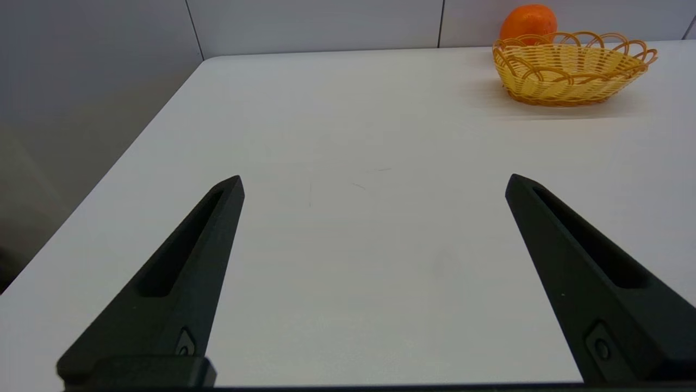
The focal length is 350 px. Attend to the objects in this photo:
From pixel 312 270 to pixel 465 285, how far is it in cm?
10.5

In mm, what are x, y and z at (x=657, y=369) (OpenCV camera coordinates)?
(54, 30, 62)

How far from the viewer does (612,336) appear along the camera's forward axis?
7.2 cm

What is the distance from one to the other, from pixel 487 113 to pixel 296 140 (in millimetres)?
224

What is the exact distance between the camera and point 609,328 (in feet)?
0.240

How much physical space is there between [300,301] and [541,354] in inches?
5.75

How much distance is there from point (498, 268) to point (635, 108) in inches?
12.87

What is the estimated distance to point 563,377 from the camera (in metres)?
0.187

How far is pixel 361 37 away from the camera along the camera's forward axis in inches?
22.84

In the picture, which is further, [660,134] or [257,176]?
[660,134]

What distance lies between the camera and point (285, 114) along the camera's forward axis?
42.9cm

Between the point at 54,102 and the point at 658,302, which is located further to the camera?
the point at 54,102

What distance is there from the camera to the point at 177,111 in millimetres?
445

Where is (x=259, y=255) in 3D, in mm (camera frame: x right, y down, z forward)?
(-70, 40, 260)

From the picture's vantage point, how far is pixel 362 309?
0.223 metres

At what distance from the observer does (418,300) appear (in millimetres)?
226

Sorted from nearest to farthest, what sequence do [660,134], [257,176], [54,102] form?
[257,176]
[660,134]
[54,102]

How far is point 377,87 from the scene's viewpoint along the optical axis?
0.475m

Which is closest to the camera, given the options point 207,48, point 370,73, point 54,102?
point 370,73

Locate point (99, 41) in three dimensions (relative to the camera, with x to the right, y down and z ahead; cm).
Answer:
(-42.8, -26.9, 58.5)

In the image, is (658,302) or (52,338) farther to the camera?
(52,338)

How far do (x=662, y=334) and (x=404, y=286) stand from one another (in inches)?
6.92

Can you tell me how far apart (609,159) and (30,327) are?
0.481 metres
